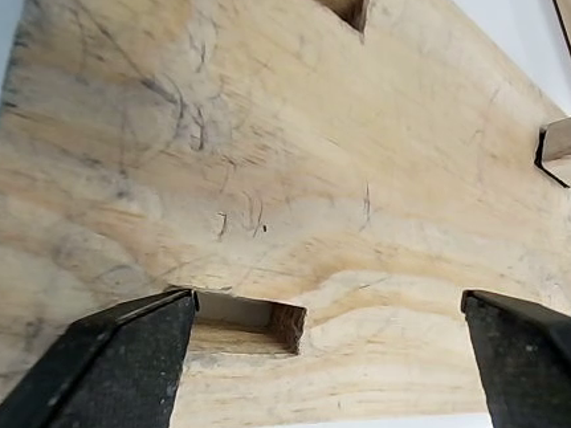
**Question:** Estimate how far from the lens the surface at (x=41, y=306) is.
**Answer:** 8.4 cm

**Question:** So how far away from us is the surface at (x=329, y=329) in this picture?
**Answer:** 11.9 cm

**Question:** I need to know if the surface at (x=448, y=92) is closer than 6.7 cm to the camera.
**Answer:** no

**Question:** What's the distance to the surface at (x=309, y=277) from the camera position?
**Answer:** 11.4 cm

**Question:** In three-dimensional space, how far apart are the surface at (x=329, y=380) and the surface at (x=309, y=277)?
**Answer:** 3.5 cm

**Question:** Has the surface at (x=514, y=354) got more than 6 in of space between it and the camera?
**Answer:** no

